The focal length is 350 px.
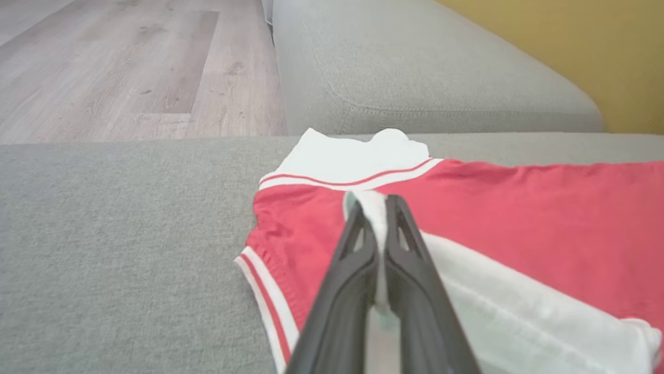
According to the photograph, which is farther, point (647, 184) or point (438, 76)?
point (438, 76)

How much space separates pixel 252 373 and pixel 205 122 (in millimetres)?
1008

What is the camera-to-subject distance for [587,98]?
623mm

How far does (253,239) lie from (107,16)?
2.050 meters

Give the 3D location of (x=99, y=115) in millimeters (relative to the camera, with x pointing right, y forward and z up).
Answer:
(-651, 1059, 203)

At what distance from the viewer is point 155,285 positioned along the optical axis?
0.652 ft

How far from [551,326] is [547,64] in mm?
877

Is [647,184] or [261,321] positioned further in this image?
[647,184]

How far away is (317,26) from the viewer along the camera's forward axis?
75.9 cm

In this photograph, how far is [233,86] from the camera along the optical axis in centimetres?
128.4

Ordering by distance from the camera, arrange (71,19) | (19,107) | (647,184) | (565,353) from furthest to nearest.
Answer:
1. (71,19)
2. (19,107)
3. (647,184)
4. (565,353)

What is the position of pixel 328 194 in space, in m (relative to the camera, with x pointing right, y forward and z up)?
(-0.002, 0.245, -0.005)

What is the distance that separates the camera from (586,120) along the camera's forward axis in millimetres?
584

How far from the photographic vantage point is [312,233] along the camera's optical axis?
8.83 inches

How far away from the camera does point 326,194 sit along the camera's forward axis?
245 millimetres

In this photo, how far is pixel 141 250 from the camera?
218 millimetres

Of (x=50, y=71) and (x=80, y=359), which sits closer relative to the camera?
(x=80, y=359)

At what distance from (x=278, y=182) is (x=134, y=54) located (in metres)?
1.466

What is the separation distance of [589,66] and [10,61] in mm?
1758

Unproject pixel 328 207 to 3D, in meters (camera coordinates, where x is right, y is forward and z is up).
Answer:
(-0.002, 0.236, -0.014)

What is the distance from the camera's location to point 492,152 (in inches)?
13.55

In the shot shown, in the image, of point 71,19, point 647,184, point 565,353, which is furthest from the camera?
point 71,19

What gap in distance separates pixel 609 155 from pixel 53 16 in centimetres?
220.9
